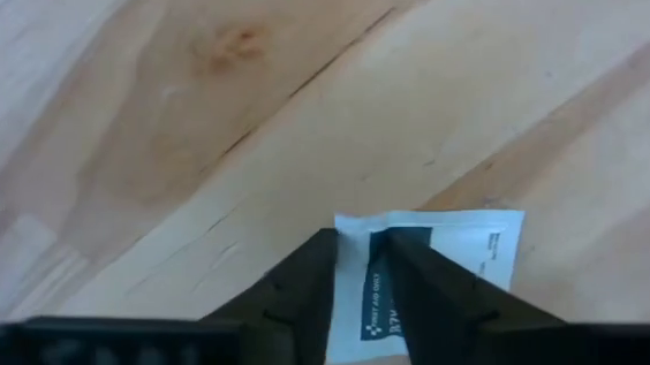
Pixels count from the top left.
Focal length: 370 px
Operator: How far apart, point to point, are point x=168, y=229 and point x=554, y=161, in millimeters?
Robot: ~116 millimeters
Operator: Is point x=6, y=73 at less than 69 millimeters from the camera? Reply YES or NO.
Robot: NO
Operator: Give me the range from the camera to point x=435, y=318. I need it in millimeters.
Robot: 74 millimeters from the camera.
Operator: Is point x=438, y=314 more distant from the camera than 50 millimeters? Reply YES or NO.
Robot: YES
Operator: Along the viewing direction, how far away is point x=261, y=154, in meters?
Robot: 0.11 meters.
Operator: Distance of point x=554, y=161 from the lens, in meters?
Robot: Estimated at 0.11 meters.
